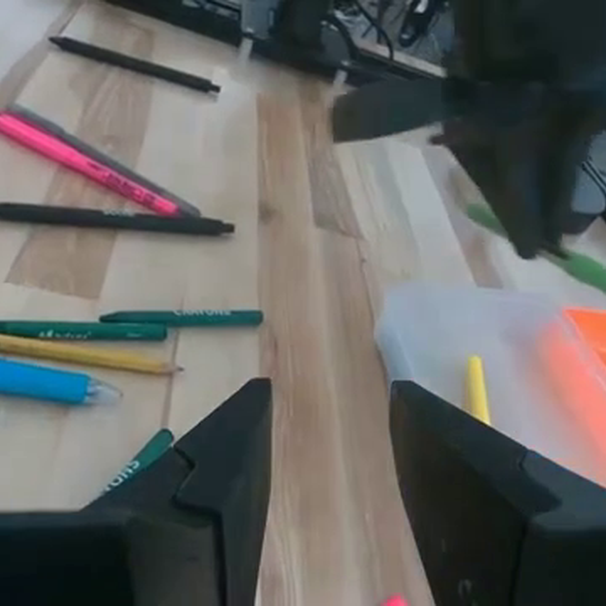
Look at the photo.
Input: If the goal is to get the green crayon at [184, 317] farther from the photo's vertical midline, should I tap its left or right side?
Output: right
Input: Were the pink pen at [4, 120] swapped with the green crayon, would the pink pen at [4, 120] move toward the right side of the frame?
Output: yes
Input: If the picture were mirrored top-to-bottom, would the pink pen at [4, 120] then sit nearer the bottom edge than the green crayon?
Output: yes
